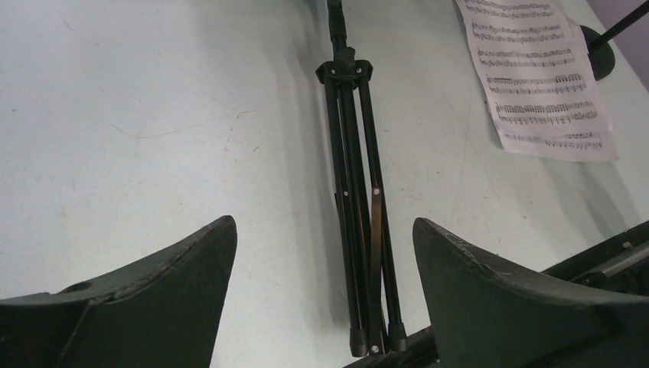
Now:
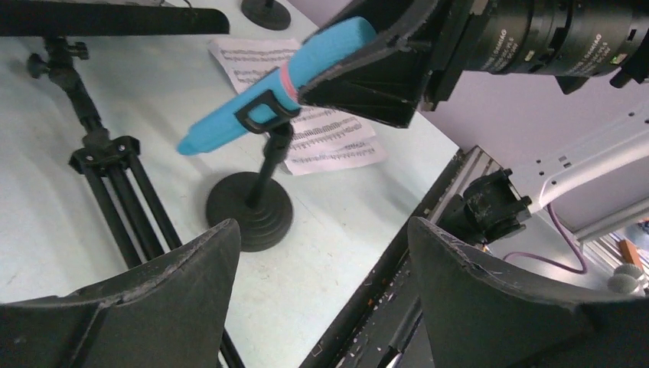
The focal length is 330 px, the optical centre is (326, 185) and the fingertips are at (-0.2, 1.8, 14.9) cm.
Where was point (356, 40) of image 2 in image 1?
out of view
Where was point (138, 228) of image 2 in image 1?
[351, 144]
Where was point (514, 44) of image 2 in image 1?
out of view
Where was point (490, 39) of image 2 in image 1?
out of view
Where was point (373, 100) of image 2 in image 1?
out of view
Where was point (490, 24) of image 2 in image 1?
out of view
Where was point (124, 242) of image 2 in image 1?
[338, 152]
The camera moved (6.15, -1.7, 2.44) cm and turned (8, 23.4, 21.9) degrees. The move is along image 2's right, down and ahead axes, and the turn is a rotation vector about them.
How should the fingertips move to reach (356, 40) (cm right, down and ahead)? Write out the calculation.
Same point in image 1: out of view, so can't triangulate
Estimated depth ≈ 21.5 cm
Right of the camera = (x − centre x) × depth / focal length = (356 − 326) × 21.5 / 330 = 2.0 cm
Down from the camera = (y − centre y) × depth / focal length = (40 − 185) × 21.5 / 330 = -9.4 cm
From the fingertips = (right, down, depth) − fingertips = (2.0, -9.4, 21.5) − (-0.2, 1.8, 14.9) = (2.2, -11.2, 6.6) cm
Between the fingers? no
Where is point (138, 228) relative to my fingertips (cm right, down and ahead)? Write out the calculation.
Same point in image 1: (351, 144)
Lens distortion: small
Without the rotation = (351, 144) rotated by (-8, -23.4, -21.9) degrees = (206, 209)
Parallax in x = 206 − 138 = 68 px
Pixels from centre = 206 − 326 = -120 px
Depth = (focal length × move right − pixels from centre × move ahead) / parallax = (330 × 6.15 − (-120) × 2.44) / 68 = (2029.5 − (-292.8)) / 68 = 2322.3 / 68 = 34.2 cm
Right of the camera ≈ -19.7 cm
Down from the camera ≈ 4.5 cm
From the fingertips = (right, down, depth) − fingertips = (-19.7, 4.5, 34.2) − (-0.2, 1.8, 14.9) = (-19.5, 2.7, 19.3) cm
Between the fingers? no
